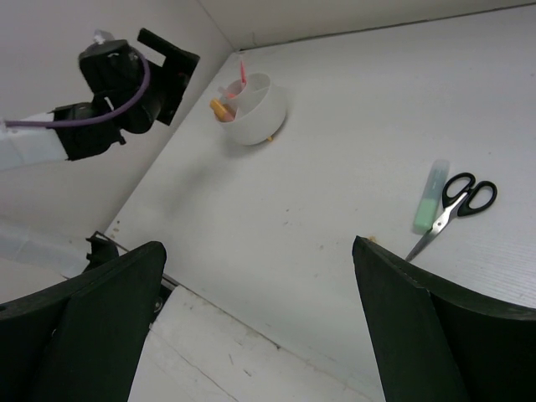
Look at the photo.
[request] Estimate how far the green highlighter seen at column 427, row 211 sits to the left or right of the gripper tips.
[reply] 0.225m to the right
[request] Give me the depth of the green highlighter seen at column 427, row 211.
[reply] 0.456m
